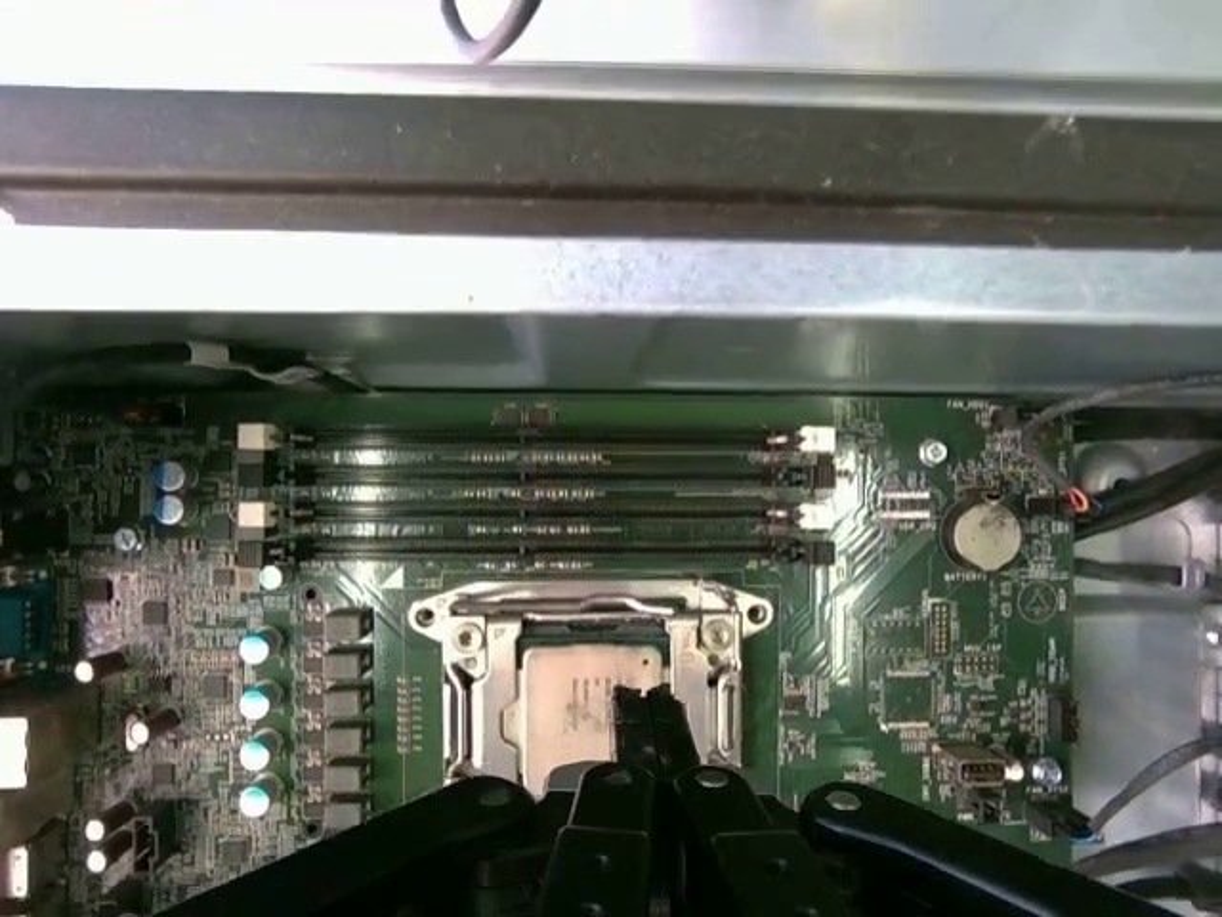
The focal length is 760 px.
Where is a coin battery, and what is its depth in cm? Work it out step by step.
Position in the image: (986, 532)
Endpoints: (952, 504), (1010, 562)
Apparent size = √((1010 − 952)² + (562 − 504)²) = 82 px
Actual size ≈ 2.3 cm
Distance from the camera = focal length × actual size / apparent size = 760 × 2.3 / 82 = 21.3 cm
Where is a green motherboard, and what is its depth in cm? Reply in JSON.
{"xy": [896, 667], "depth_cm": 22.3}
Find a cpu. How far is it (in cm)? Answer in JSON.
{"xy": [569, 692], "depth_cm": 21.0}
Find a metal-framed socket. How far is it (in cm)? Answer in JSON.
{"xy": [478, 660], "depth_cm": 21.3}
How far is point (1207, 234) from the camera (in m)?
0.07
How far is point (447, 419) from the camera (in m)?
0.22
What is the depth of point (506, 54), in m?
0.25
